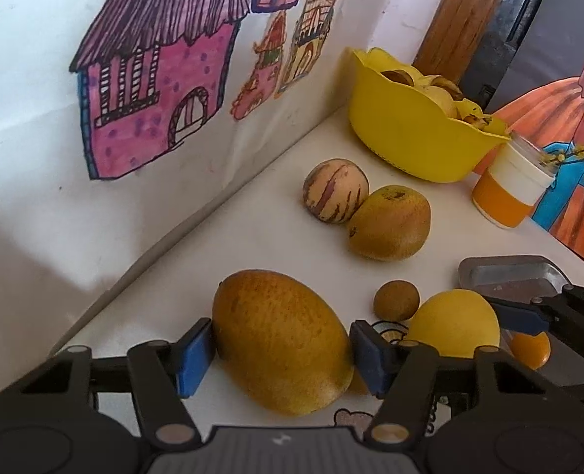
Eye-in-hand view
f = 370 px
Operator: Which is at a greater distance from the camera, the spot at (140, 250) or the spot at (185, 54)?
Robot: spot at (140, 250)
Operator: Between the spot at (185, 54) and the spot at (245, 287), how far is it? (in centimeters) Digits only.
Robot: 8.5
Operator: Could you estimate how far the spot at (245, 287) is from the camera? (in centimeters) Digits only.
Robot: 13.1
